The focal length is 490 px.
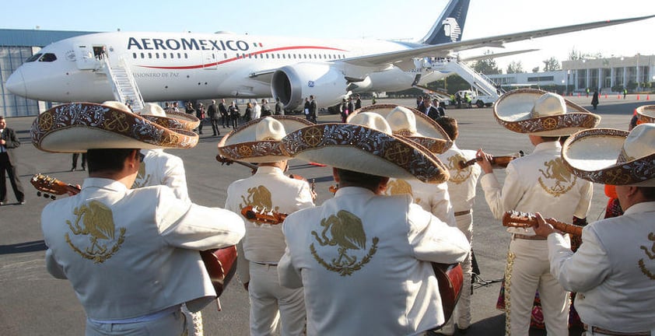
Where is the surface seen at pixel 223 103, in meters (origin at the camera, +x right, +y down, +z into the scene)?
(-5.04, -3.15, 23.78)

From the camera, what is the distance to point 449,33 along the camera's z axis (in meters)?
37.1

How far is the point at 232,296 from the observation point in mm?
5133

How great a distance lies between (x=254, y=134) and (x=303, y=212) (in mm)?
1719

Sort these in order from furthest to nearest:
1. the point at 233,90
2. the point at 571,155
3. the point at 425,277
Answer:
the point at 233,90 > the point at 571,155 > the point at 425,277

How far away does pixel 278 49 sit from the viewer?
26547 mm

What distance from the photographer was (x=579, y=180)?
11.0 ft

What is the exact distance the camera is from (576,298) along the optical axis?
2.43 m

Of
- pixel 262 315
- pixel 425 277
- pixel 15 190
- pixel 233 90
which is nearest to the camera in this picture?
pixel 425 277

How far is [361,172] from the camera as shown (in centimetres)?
206

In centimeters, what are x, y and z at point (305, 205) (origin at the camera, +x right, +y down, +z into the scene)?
(-15, 25, 324)

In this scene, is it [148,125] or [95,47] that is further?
[95,47]

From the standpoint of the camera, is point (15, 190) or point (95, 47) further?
point (95, 47)

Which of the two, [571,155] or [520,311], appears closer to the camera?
[571,155]

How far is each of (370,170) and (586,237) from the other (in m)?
1.04

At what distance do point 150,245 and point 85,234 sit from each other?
0.30 meters

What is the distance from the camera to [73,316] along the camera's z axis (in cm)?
473

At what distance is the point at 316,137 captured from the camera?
2.01 meters

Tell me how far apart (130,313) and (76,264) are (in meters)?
0.33

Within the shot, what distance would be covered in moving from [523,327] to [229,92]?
23.3 metres

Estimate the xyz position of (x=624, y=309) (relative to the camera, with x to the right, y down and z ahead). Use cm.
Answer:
(132, 63, 219)

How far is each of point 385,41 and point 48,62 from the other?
1990 centimetres

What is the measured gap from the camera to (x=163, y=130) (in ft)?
7.04
